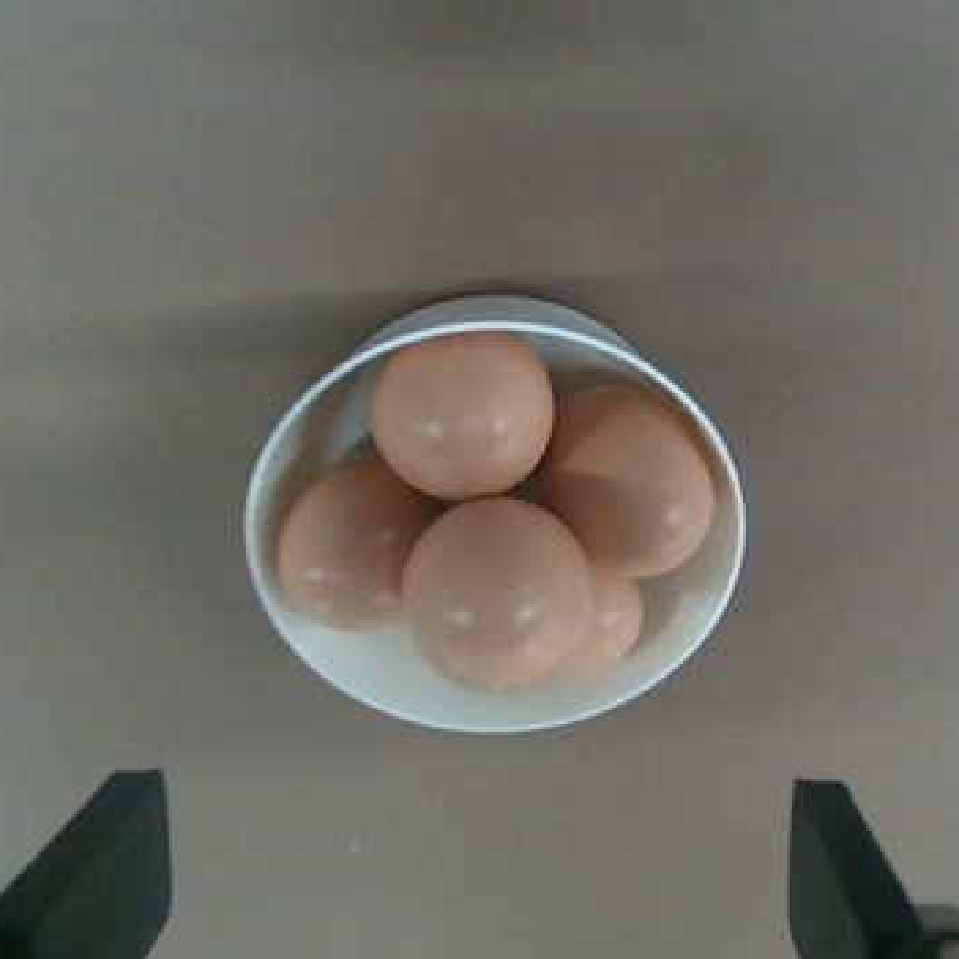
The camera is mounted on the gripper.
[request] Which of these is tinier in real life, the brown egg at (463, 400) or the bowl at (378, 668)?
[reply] the brown egg
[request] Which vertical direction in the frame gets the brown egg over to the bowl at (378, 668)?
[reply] down
